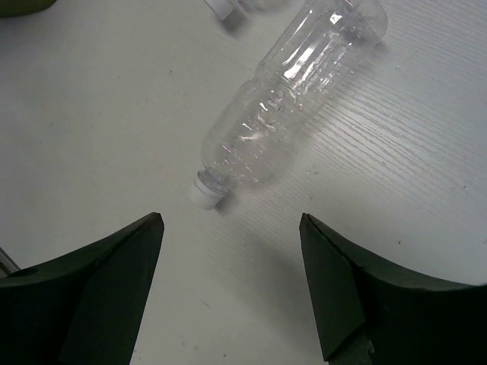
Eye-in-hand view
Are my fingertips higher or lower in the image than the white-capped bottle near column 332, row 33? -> lower
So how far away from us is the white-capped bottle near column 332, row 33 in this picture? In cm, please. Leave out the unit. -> 25.6
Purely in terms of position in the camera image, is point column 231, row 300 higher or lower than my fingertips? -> lower
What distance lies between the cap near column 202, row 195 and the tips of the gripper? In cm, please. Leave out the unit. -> 12.0
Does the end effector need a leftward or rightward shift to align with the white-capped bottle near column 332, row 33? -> right
